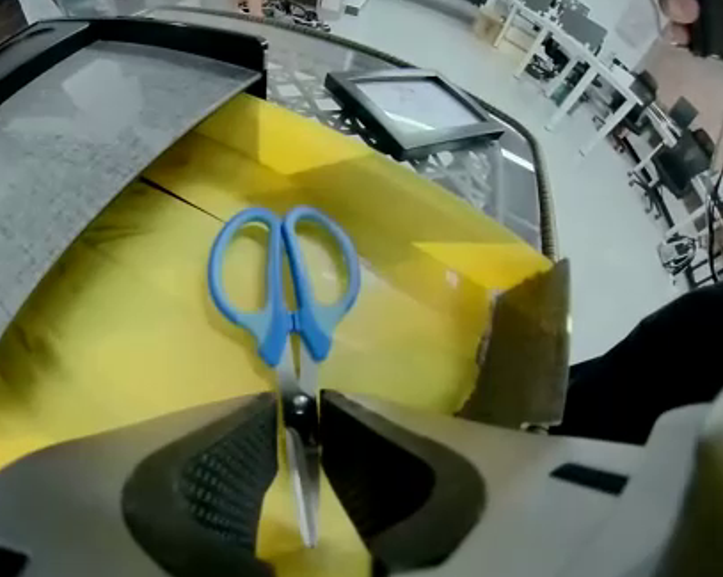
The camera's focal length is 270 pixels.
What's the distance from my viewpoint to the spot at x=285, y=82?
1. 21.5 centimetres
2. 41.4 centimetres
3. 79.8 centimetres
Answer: 1
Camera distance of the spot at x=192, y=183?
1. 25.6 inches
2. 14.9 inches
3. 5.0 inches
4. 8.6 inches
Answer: 3
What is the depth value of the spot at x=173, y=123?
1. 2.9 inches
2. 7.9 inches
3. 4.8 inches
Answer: 1
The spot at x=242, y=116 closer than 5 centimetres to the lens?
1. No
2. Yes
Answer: 1
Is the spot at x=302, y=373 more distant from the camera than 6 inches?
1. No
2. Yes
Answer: 1
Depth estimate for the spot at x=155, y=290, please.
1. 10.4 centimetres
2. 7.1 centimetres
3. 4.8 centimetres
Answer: 1
